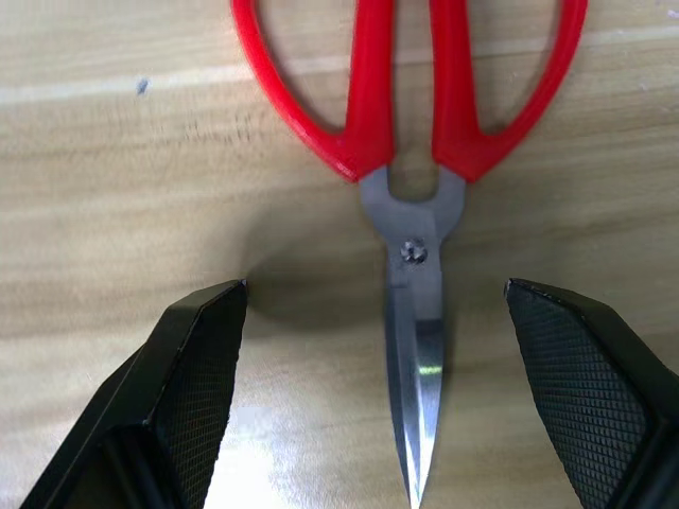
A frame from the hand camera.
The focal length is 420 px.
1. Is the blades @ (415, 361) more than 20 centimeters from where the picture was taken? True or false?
False
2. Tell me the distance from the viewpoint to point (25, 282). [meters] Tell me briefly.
Relative to the camera, point (25, 282) sits at a depth of 0.102 meters.
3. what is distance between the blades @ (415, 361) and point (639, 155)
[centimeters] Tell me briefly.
The 3D distance between the blades @ (415, 361) and point (639, 155) comes to 8.0 centimeters.
